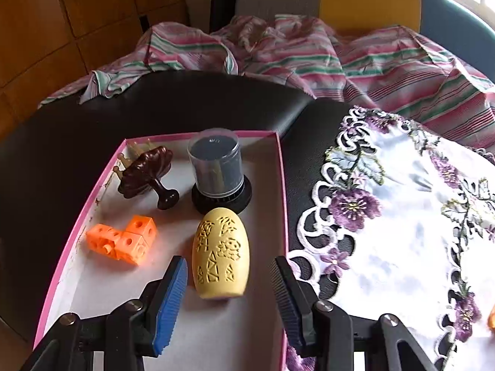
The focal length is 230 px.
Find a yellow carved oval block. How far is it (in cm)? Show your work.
Pixel: (219, 249)
Edges: (192, 253), (249, 253)
Apparent size = 249 − 192 = 57 px
Actual size ≈ 4.2 cm
Distance from the camera = focal length × actual size / apparent size = 230 × 4.2 / 57 = 16.9 cm
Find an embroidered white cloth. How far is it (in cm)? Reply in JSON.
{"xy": [422, 232], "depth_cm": 17.9}
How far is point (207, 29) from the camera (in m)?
1.122
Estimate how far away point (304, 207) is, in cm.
21.2
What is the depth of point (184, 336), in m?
0.148
